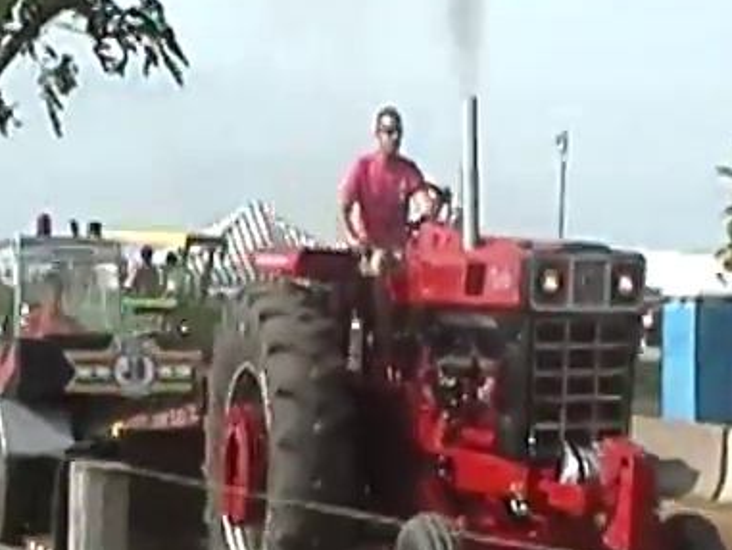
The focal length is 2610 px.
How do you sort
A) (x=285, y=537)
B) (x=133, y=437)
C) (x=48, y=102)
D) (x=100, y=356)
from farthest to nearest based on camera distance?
(x=48, y=102)
(x=100, y=356)
(x=133, y=437)
(x=285, y=537)

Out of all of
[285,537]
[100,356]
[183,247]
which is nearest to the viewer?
[285,537]

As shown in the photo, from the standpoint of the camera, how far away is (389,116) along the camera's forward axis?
11.9 meters

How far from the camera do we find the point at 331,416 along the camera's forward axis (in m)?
11.2

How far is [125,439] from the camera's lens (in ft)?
45.5

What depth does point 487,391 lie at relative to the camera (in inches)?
444

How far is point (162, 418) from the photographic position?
14.4m

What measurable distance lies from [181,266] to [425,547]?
8752 mm

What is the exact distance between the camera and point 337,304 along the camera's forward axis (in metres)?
11.7

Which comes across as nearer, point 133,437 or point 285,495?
point 285,495

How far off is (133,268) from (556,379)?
7.17 metres

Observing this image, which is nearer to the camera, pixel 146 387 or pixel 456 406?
pixel 456 406

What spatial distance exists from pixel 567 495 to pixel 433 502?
787mm

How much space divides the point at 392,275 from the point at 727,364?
18853 mm

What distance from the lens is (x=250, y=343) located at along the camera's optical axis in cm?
1172

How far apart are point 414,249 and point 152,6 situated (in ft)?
82.6

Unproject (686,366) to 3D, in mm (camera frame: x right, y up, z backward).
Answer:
(3703, -1053, -30114)

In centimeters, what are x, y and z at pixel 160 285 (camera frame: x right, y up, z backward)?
(-143, -7, -1814)

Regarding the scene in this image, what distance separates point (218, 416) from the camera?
40.5 feet

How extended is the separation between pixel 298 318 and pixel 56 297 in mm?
6917

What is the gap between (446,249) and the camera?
11.5 meters

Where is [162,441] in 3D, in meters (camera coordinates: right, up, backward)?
(-1.09, -0.89, -13.93)

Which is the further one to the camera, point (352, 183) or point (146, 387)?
point (146, 387)
